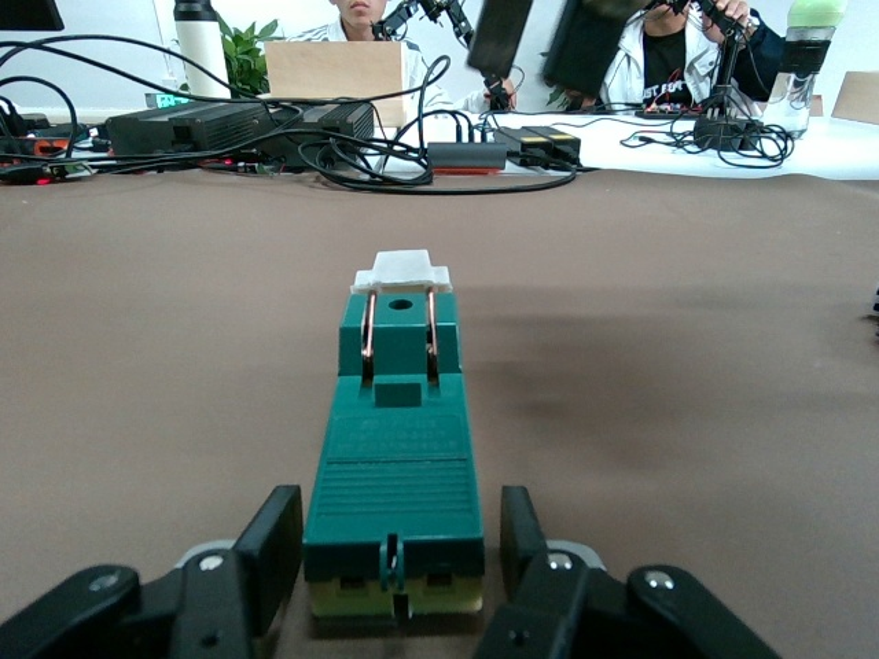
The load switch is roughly 4.3 centimetres across.
